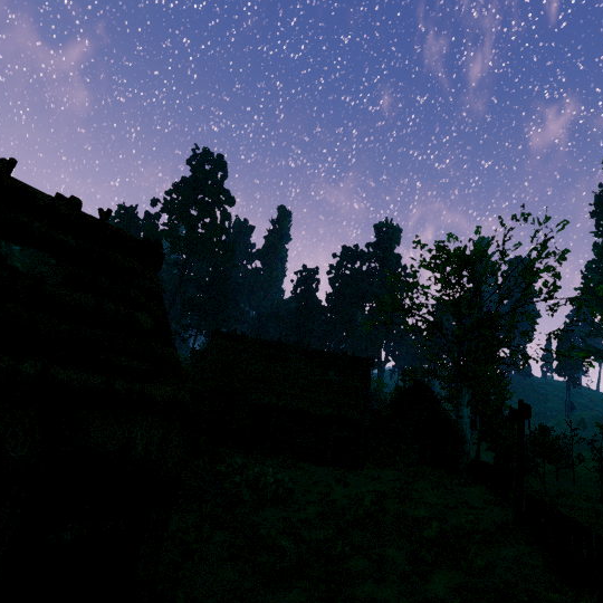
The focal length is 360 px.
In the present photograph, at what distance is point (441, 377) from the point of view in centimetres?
4097

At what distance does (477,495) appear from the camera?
14.7 metres

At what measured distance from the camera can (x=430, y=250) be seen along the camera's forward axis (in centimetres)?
2261

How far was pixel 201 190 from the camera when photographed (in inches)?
3248

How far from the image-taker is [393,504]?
42.3 feet

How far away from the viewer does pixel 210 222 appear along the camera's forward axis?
3210 inches

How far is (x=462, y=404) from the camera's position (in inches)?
826

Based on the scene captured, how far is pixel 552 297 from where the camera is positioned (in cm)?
2100
